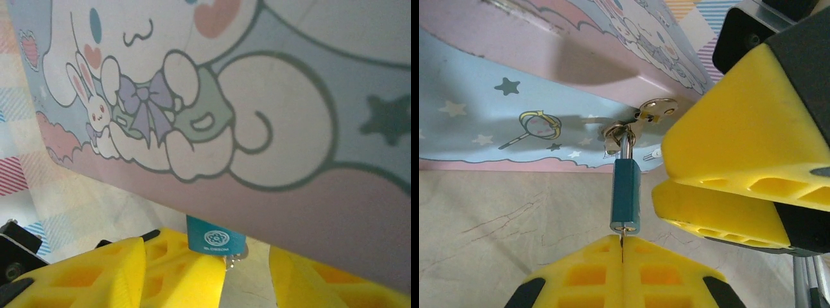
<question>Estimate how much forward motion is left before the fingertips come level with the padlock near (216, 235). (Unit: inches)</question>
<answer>0.4 inches from the fingertips.</answer>
